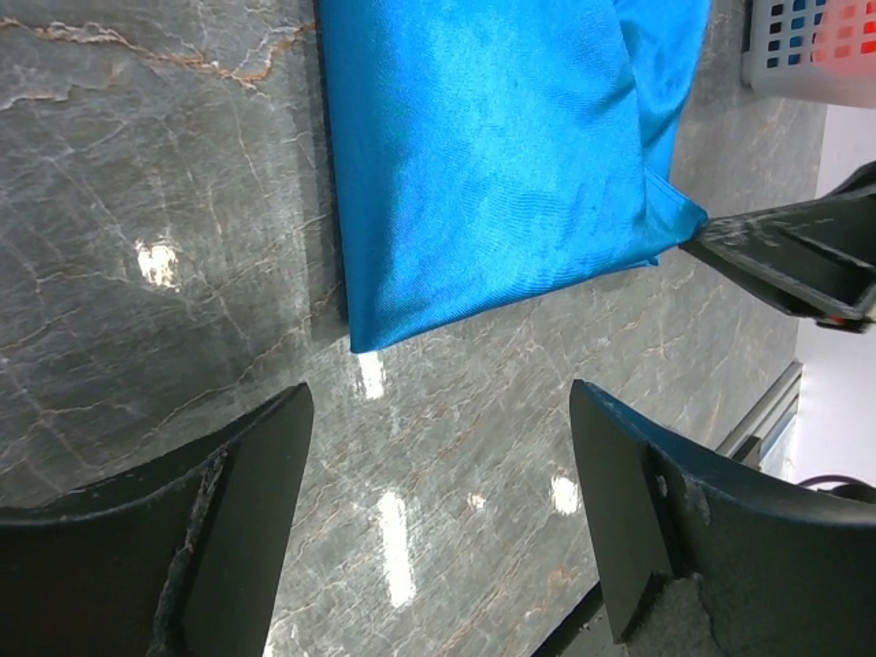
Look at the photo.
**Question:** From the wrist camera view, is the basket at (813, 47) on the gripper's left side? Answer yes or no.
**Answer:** no

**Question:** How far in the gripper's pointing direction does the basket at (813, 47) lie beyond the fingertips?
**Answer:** 27.1 cm

